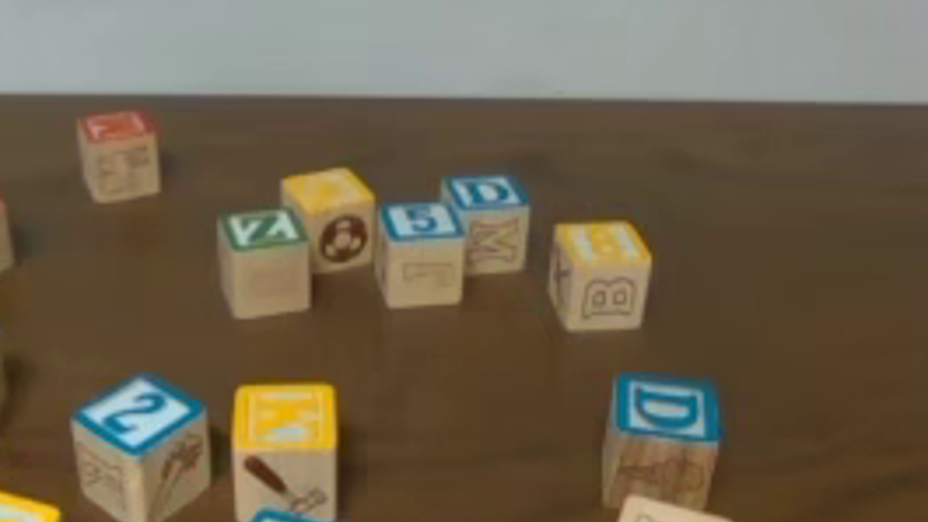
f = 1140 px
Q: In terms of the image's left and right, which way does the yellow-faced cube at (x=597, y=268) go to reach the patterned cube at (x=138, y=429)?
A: left
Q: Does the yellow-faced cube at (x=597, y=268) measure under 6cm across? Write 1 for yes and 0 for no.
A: 1
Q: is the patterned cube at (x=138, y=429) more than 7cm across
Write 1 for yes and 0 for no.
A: 0
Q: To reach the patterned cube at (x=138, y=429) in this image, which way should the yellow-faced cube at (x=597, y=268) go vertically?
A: down
